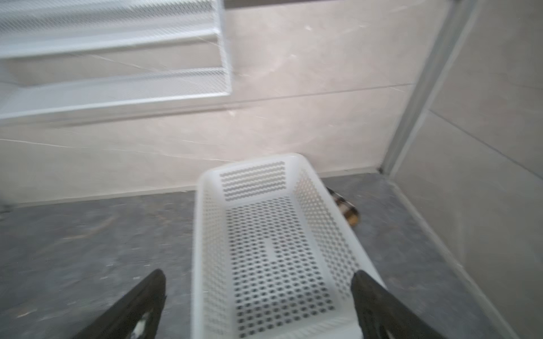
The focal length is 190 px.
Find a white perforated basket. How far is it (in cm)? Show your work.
Location: (203, 235)
Edge pixels: (194, 246), (361, 246)
Size in the image = 361 − 194 = 167 px
Real size ≈ 27.5 cm
Distance from the camera = focal length × real size ÷ size in the image = 190 × 27.5 ÷ 167 = 31.3 cm
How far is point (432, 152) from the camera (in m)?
0.462
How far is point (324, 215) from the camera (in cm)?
37.4
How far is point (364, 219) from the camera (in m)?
0.460
